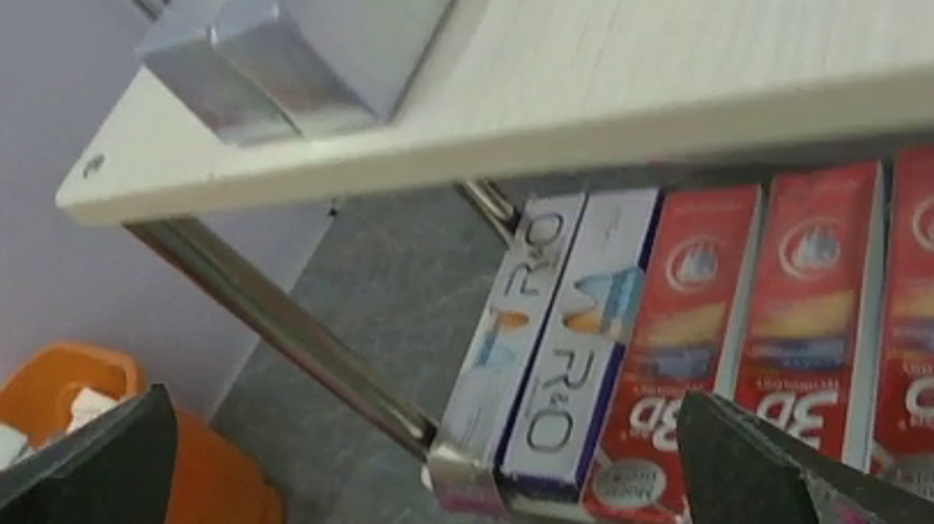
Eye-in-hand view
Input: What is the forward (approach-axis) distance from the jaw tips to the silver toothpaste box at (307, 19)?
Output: 13.1 cm
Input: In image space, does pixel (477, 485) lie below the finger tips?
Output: Yes
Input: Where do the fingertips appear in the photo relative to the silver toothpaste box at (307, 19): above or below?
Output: Below
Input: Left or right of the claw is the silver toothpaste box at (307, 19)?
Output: Left
